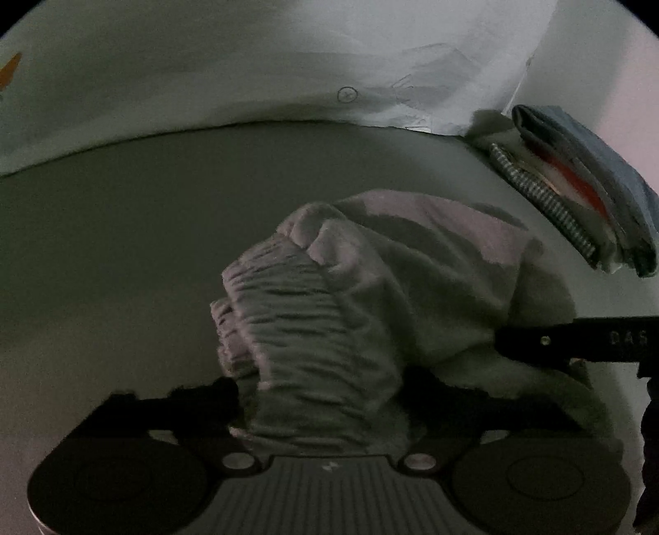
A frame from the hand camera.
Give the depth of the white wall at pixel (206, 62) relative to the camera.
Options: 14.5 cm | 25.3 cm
25.3 cm
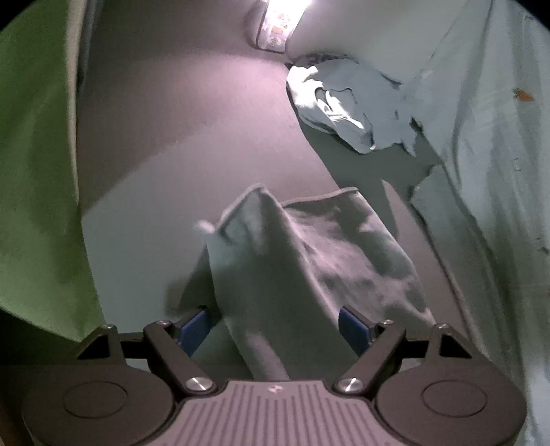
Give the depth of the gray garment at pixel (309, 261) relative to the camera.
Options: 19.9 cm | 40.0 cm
19.9 cm
